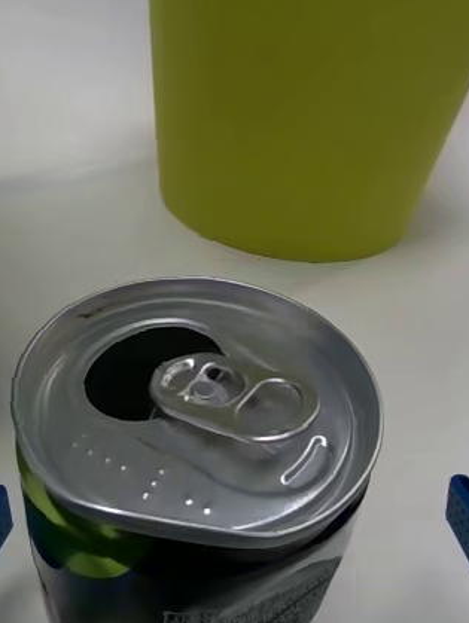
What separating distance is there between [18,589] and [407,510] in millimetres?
124

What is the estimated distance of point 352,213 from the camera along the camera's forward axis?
29.8 centimetres

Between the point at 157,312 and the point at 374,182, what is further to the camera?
the point at 374,182

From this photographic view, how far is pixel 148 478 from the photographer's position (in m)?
0.072

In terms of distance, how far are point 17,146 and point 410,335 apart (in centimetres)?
28.0

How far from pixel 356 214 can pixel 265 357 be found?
22.2cm

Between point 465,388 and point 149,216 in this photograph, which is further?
point 149,216

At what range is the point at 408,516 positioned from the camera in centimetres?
19.2

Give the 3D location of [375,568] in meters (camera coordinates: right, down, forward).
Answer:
(0.043, 0.079, 0.176)

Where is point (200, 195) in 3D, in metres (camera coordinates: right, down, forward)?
(-0.018, -0.061, 0.309)

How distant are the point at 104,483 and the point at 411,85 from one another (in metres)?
0.241

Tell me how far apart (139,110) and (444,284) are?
28.3 centimetres

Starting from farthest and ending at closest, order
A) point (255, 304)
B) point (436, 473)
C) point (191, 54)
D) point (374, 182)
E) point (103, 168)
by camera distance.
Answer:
point (103, 168) → point (374, 182) → point (191, 54) → point (436, 473) → point (255, 304)

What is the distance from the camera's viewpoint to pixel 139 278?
283 mm

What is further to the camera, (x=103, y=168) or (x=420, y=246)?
(x=103, y=168)

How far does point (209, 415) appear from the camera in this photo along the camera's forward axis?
0.267 feet

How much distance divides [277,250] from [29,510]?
24.4 cm

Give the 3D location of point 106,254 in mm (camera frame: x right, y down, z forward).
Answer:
(-65, -28, 297)

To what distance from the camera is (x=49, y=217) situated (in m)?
0.320

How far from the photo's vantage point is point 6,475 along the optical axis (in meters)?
0.187

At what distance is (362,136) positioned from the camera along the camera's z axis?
26.8cm

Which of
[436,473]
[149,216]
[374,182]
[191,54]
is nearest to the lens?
[436,473]

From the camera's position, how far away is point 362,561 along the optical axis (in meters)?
0.177
